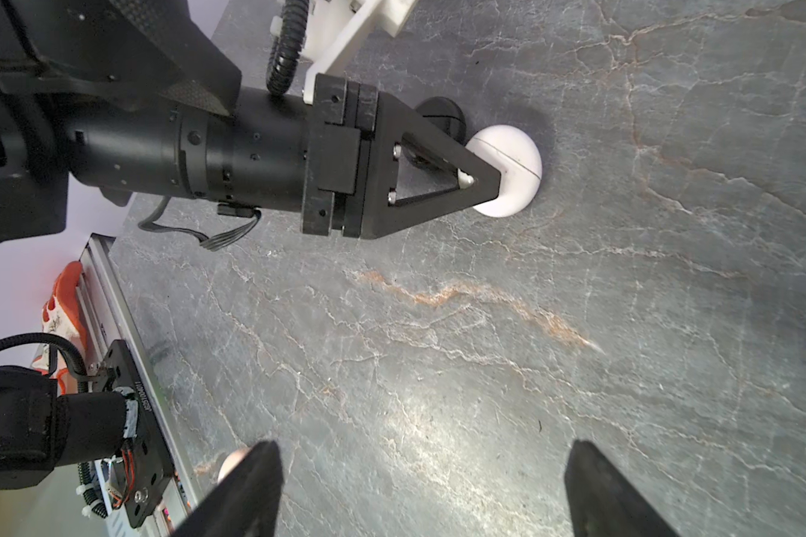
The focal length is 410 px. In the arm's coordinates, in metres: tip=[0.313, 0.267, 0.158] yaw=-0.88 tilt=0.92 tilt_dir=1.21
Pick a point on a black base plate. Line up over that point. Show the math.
Black base plate: pixel (151, 486)
Spot straight below the gripper: (569, 409)
Offset right in the image: about -0.394 m
Offset up in the image: about -0.082 m
Image right, in the arm's axes = (cos(yaw), sin(yaw)) = (cos(-0.88), sin(-0.88)) = (0.637, -0.771)
Image up, in the arm's axes = (-sin(yaw), cos(yaw)) = (0.771, 0.637)
Move = offset right * image right + offset up * image up = -0.394 * (0.637, -0.771) + (-0.082) * (0.771, 0.637) = (-0.314, 0.252) m
Goal = tip + move = (0.313, 0.267) + (-0.314, 0.252) = (-0.001, 0.519) m
Length of the move = sqrt((-0.314)^2 + 0.252^2) = 0.403 m
Lined up already (within 0.02 m)? 0.403 >= 0.02, so no
